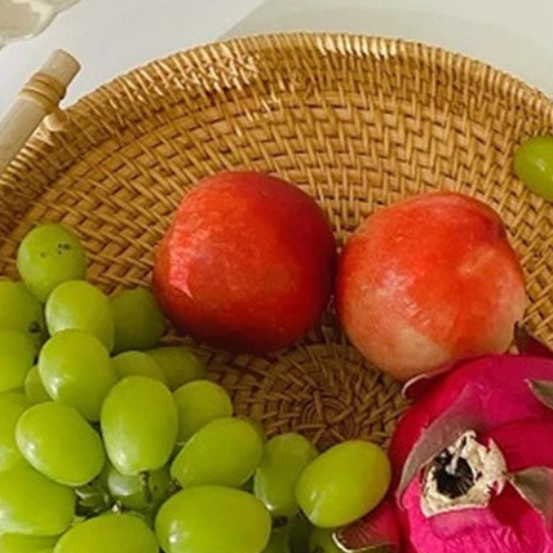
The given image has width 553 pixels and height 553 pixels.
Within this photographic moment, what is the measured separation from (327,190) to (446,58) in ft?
0.32

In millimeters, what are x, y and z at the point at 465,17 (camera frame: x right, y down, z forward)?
(112, -153, 767)

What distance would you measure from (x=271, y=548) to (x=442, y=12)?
36 cm

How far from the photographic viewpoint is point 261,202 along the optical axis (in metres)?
0.62

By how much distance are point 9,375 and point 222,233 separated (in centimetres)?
12

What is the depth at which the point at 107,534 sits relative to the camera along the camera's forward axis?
503 mm

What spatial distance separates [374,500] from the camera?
539 millimetres

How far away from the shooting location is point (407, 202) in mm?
630

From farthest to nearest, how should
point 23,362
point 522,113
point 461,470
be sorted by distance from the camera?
point 522,113, point 23,362, point 461,470

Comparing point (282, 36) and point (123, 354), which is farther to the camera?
point (282, 36)

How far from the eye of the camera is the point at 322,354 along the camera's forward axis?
0.68 meters

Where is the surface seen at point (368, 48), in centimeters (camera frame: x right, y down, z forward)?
(5, -12, 71)

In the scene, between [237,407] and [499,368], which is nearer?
[499,368]

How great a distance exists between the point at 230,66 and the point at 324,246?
5.2 inches

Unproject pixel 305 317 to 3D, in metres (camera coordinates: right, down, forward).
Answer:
(0.01, 0.02, 0.64)

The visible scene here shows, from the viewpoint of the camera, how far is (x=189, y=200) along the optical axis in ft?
2.08

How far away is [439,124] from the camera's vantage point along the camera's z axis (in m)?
0.72

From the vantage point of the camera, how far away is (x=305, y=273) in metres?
0.63

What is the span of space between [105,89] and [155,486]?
0.26 m

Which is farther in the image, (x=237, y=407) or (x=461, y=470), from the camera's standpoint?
(x=237, y=407)

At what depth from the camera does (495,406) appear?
519 millimetres

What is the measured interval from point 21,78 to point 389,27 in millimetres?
215

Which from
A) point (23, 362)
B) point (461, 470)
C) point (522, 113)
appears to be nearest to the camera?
point (461, 470)
